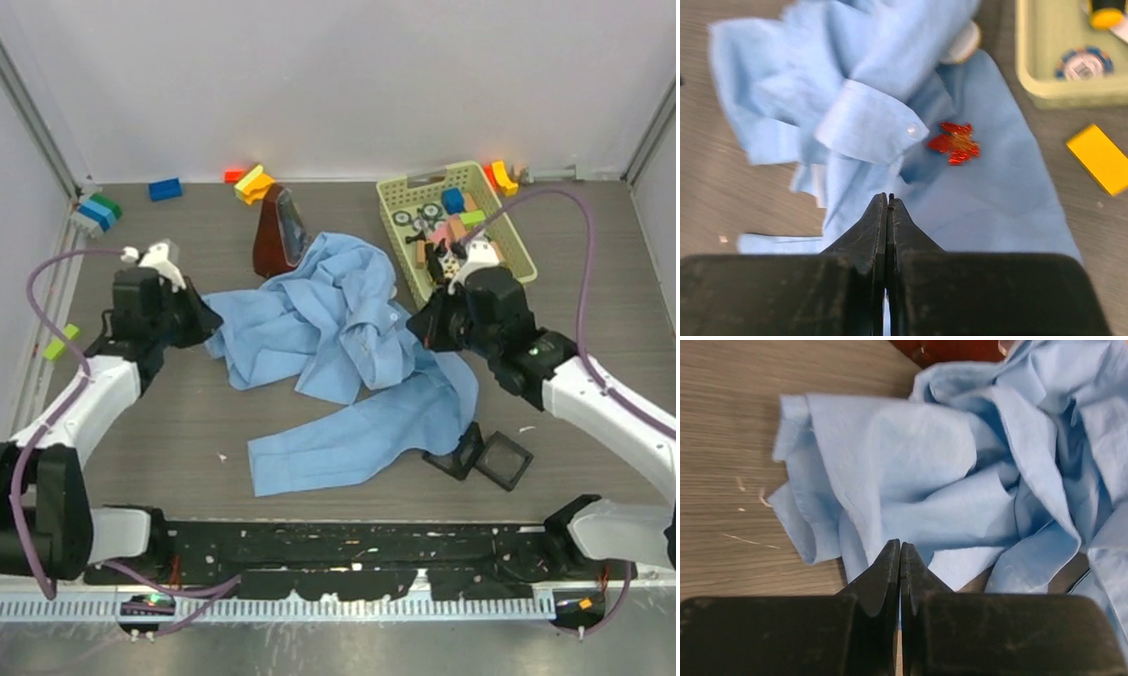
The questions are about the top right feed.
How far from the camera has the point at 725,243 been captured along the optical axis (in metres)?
0.410

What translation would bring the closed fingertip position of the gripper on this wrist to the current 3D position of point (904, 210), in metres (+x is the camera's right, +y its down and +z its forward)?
(0.008, -0.001, -0.029)

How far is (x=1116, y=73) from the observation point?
24.3cm

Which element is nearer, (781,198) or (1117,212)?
(1117,212)

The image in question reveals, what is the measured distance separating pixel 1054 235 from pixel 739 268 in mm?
262

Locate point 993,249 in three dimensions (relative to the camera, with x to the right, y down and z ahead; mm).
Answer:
(75, 69, 257)

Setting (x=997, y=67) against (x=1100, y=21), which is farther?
(x=997, y=67)

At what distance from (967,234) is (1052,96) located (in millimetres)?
134

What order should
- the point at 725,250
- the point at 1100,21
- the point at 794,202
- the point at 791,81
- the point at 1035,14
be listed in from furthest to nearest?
1. the point at 725,250
2. the point at 794,202
3. the point at 791,81
4. the point at 1035,14
5. the point at 1100,21

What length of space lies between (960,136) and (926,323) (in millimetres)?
253

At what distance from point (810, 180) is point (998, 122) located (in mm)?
211

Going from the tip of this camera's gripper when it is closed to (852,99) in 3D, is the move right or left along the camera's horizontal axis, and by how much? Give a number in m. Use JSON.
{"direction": "left", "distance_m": 0.030}

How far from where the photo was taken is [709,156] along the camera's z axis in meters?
0.441

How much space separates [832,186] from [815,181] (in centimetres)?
11.7

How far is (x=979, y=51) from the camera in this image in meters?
0.279

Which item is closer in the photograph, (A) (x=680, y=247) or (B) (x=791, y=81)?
(B) (x=791, y=81)

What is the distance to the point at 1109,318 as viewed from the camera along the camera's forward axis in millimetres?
234

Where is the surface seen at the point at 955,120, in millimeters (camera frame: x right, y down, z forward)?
(48, -45, 283)

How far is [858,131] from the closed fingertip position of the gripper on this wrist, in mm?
90

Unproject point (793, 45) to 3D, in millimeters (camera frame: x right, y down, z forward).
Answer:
(-112, -124, 301)

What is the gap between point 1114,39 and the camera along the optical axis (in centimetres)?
24.6

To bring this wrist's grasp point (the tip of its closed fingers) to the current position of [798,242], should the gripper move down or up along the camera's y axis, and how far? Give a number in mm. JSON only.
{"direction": "down", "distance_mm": 71}

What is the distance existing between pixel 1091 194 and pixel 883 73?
0.190 metres

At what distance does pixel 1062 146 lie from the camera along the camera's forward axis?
257 mm

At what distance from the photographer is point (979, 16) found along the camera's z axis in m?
0.296

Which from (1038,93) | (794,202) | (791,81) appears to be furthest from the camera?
(794,202)

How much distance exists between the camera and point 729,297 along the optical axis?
0.100ft
